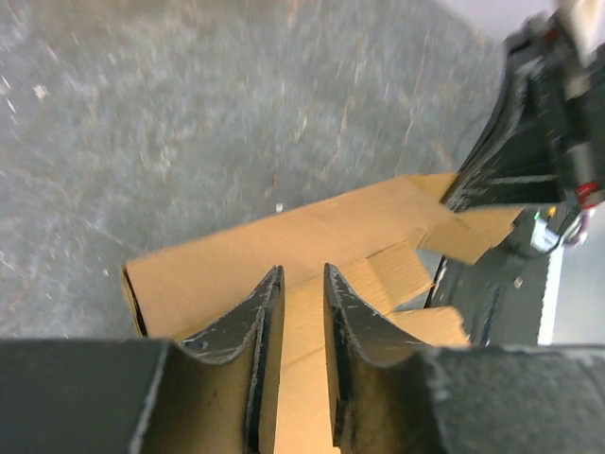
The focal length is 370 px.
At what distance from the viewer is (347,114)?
1.259 ft

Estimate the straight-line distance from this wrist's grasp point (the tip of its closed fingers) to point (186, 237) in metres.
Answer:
0.151

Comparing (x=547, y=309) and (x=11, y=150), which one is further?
(x=547, y=309)

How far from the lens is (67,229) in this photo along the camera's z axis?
9.72 inches

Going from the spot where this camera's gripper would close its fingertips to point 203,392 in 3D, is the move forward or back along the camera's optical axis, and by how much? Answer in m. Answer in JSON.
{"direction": "back", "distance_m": 0.117}

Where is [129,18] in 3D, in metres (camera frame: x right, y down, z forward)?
(-0.166, -0.193, 0.339)

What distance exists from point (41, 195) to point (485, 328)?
0.366m

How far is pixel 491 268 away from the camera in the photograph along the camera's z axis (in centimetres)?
35.7

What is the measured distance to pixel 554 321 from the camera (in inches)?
14.15

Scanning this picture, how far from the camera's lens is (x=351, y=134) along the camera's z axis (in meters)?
0.373

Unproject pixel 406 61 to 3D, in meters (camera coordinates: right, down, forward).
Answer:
(0.123, -0.208, 0.460)

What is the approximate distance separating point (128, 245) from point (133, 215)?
0.024 meters

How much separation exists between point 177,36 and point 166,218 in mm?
192

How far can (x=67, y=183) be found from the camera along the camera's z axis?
25.9cm

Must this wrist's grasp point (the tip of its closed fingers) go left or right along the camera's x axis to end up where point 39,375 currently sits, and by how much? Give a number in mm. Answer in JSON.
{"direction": "left", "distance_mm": 21}

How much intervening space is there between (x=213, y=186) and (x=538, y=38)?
0.233 meters

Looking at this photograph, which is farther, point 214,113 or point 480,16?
point 480,16

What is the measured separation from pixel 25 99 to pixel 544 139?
35.7cm

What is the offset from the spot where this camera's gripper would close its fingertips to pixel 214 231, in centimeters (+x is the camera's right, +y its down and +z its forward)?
(-6.9, -1.7, 13.3)

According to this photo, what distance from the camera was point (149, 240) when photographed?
26.2 cm

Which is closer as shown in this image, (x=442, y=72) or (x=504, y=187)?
(x=504, y=187)

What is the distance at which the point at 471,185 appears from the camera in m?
0.258

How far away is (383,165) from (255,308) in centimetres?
29.8

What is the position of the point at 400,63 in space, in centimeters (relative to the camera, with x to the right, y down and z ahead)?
(11.3, -20.2, 45.4)

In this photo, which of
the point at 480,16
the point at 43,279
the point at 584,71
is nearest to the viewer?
the point at 584,71

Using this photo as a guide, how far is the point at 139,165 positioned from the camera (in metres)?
0.283

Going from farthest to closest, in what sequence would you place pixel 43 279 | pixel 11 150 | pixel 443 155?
pixel 443 155
pixel 11 150
pixel 43 279
